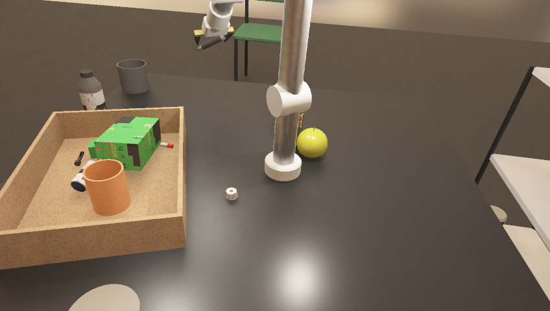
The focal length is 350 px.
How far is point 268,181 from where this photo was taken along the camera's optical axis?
2.533ft

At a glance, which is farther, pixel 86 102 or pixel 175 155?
pixel 86 102

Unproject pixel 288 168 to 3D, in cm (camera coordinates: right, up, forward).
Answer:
(2.9, -2.8, 75.8)

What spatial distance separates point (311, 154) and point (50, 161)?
590 mm

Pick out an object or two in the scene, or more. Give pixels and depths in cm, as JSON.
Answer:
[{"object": "marker", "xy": [211, 42], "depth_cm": 98.8}, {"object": "mug", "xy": [133, 76], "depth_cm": 106.9}, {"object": "bottle", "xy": [91, 91], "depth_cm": 91.5}]

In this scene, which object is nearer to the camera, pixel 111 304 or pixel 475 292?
pixel 111 304

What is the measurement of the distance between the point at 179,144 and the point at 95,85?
36.6 centimetres

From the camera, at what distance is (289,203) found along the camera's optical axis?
714 millimetres

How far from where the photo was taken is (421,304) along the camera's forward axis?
1.772 feet

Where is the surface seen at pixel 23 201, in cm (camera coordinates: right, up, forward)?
(-46.7, -8.5, 64.1)

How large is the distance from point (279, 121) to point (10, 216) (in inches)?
20.06

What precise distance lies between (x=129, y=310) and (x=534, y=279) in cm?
66.0

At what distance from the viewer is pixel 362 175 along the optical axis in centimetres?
81.1

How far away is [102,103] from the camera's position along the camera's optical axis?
0.952 m

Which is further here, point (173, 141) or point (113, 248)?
point (173, 141)

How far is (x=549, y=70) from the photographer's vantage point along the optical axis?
94.1 centimetres

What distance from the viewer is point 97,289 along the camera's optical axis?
524mm

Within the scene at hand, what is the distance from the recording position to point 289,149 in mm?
745
